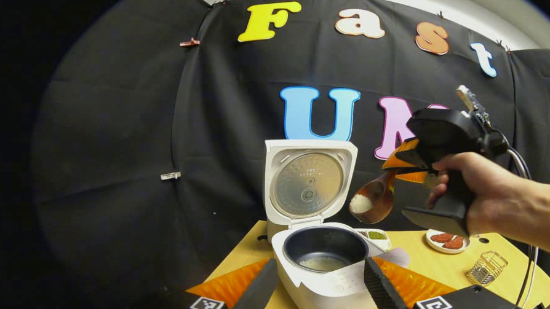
### Given 53 centimeters, is pixel (x=306, y=281) nearer the camera than that? Reply YES or NO.
YES

### I want to know how far pixel (x=286, y=243) is from the camera. Answer in a sentence.
Pixel (x=286, y=243) sits about 42.4 centimeters away.

### what's the real distance pixel (x=350, y=91) to pixel (x=407, y=287)
Answer in a sentence.
I get 80.3 centimeters.

### Given 50 centimeters, is pixel (x=349, y=64) nearer the camera than that? Reply YES or NO.
NO

### Does pixel (x=407, y=287) appear closer to the camera than pixel (x=350, y=91) in this picture? Reply YES or NO.
YES

